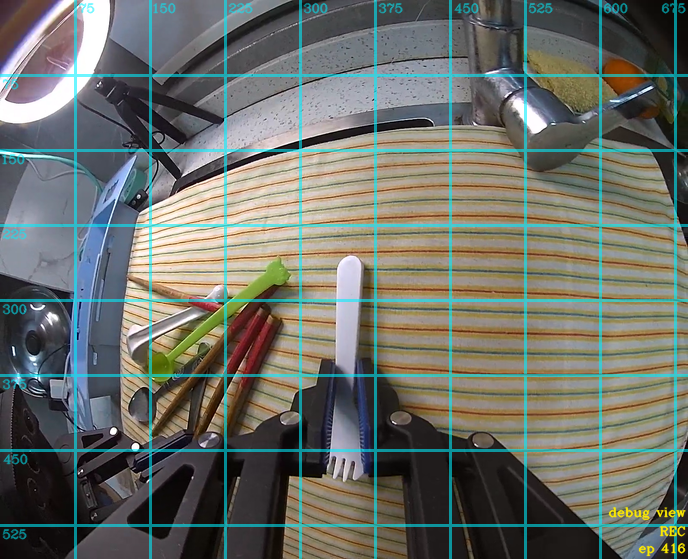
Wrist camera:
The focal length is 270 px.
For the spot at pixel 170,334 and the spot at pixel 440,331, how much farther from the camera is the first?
7.6 cm
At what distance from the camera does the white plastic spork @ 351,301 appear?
12.5 cm
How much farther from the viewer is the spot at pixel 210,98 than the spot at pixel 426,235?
12.9 cm
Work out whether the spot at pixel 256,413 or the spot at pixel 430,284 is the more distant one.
The spot at pixel 256,413
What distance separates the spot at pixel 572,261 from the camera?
9.1 cm
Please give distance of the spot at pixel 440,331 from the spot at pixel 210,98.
39.3 cm
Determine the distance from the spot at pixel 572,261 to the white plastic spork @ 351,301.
11.2 cm
